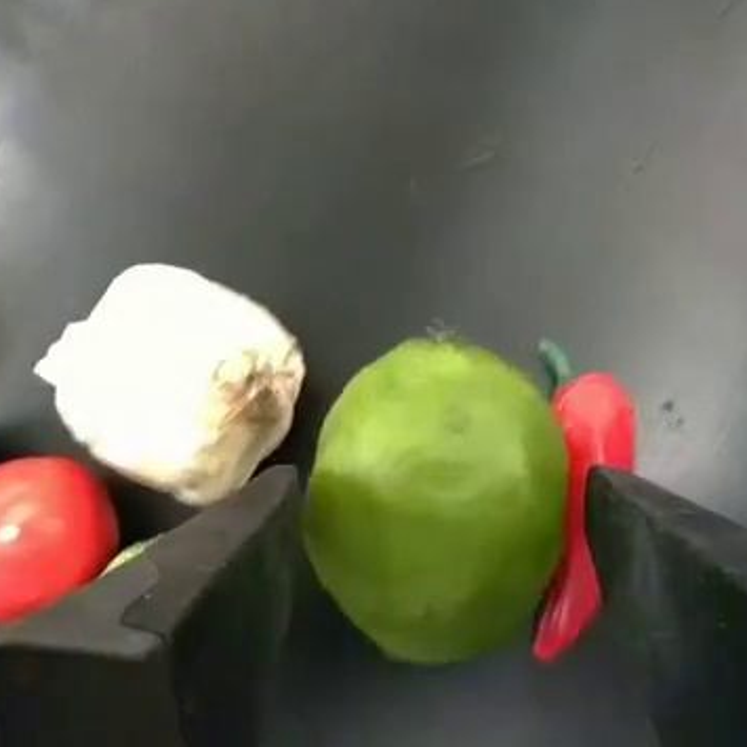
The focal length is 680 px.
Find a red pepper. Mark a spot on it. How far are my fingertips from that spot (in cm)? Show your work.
Where the fingertips would meet: pixel (445, 493), depth ≈ 11.0 cm
Red pepper: pixel (594, 407), depth ≈ 12.8 cm
Ahead = object depth - fingertip depth = 12.8 - 11.0 = 1.8 cm
Right of the fingertips ≈ 3.0 cm
Down from the fingertips ≈ -1.3 cm
Total distance = √(ahead² + right² + down²) = √(1.8² + 3.0² + (-1.3)²) = 3.7 cm
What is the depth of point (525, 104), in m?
0.16
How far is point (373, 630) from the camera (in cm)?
11.3
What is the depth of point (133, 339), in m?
0.12
